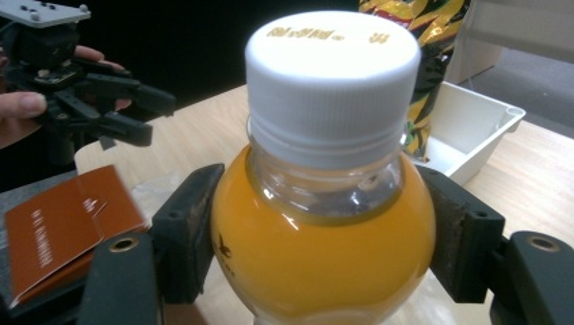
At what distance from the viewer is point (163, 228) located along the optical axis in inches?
2.63

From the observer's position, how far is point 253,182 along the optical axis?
0.069 meters

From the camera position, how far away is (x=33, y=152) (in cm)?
115.6

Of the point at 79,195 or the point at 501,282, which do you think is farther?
the point at 79,195

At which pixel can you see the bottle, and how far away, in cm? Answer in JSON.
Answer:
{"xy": [325, 237], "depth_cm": 6.2}

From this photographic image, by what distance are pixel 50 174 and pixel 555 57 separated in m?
2.239

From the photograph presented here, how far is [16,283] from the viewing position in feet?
0.339

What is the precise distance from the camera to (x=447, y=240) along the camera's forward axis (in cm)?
7.8

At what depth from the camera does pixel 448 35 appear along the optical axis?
30.8 cm

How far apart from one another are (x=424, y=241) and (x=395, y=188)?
0.016 metres

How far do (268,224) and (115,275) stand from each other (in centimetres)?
3.1

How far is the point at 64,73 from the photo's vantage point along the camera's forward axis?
0.276 metres

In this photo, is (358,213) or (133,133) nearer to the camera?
(358,213)

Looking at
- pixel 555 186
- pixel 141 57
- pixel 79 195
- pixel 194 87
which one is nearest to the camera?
pixel 79 195

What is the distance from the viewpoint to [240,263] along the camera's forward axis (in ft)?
0.225

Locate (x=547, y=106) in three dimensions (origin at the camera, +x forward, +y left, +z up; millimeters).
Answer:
(1569, -1403, 303)

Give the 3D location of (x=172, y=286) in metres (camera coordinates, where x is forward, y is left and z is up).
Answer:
(0.071, 0.027, -0.030)
